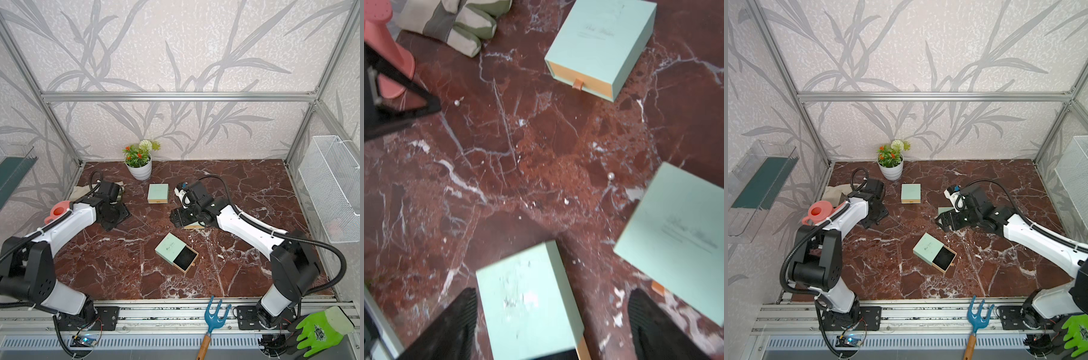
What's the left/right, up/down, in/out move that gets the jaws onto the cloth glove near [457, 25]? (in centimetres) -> left by 16.6 cm, up by 15.6 cm and forward by 36.2 cm
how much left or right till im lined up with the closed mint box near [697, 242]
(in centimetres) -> right by 12.0 cm
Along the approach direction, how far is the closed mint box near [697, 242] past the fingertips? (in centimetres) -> 6.7 cm
